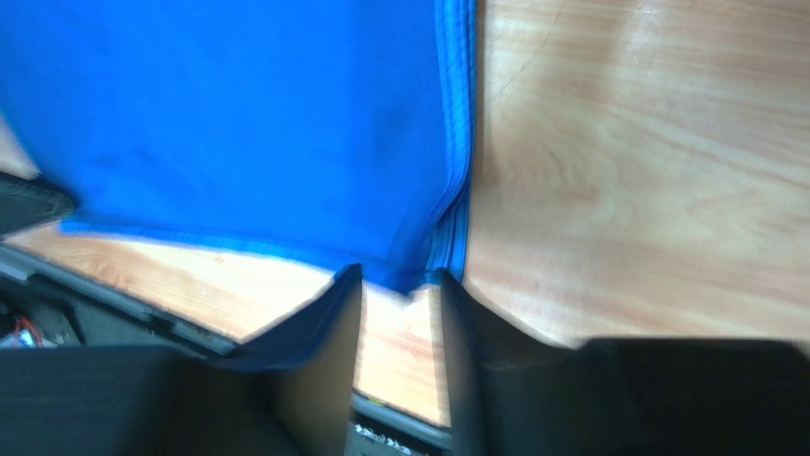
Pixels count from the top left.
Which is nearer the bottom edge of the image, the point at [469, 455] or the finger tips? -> the point at [469, 455]
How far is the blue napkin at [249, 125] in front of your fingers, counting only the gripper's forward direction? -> 6.0 centimeters
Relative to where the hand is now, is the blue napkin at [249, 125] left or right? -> left
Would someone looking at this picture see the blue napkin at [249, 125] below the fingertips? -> no
